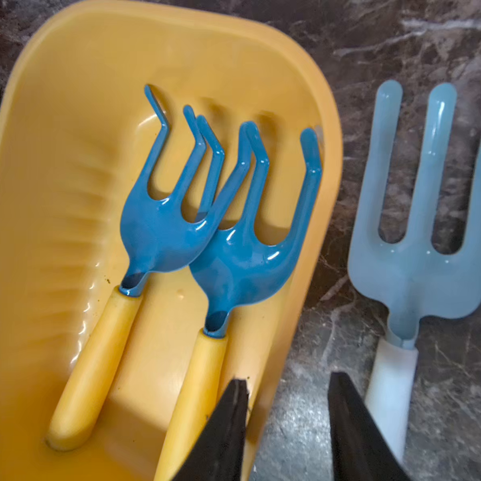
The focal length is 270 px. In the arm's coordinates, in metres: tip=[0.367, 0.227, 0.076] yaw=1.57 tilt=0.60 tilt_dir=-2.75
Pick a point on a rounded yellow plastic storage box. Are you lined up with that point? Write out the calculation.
Rounded yellow plastic storage box: at (44, 259)
Where the gripper would land, going straight down: (282, 395)
Offset right in the picture ~ -0.140 m
Offset up in the picture ~ 0.045 m
Picture right, in the arm's axes = (cos(yaw), sin(yaw)) = (cos(1.57), sin(1.57)) = (0.001, 1.000)
Picture up, in the arm's axes = (-sin(yaw), cos(yaw)) = (-1.000, 0.001)
Move = offset right * picture right + offset up * picture up = -0.140 * (0.001, 1.000) + 0.045 * (-1.000, 0.001) = (-0.045, -0.140) m
Goal = tip + move = (0.367, 0.227) + (-0.045, -0.140) = (0.322, 0.087) m
Distance to move = sqrt((-0.045)**2 + (-0.140)**2) = 0.147 m
Lined up (within 0.02 m)? 0.147 >= 0.02, so no
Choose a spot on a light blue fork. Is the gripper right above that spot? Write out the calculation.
Light blue fork: at (424, 283)
Where the gripper would land, going straight down: (282, 395)
Offset right in the picture ~ 0.059 m
Offset up in the picture ~ 0.034 m
Picture right, in the arm's axes = (cos(yaw), sin(yaw)) = (cos(1.57), sin(1.57)) = (0.001, 1.000)
Picture up, in the arm's axes = (-sin(yaw), cos(yaw)) = (-1.000, 0.001)
Move = offset right * picture right + offset up * picture up = 0.059 * (0.001, 1.000) + 0.034 * (-1.000, 0.001) = (-0.034, 0.059) m
Goal = tip + move = (0.367, 0.227) + (-0.034, 0.059) = (0.333, 0.286) m
Distance to move = sqrt((-0.034)**2 + 0.059**2) = 0.068 m
Lined up (within 0.02 m)? 0.068 >= 0.02, so no
